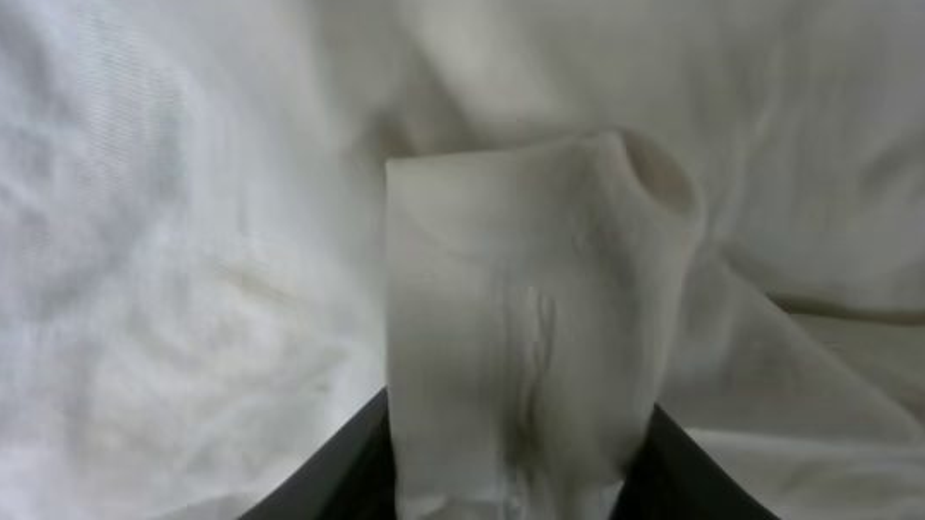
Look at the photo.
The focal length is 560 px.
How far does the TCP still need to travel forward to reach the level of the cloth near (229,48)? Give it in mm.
Roughly 9 mm.
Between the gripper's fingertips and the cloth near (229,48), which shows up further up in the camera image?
The cloth near (229,48).
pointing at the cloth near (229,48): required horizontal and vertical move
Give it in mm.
Left by 40 mm and up by 59 mm.
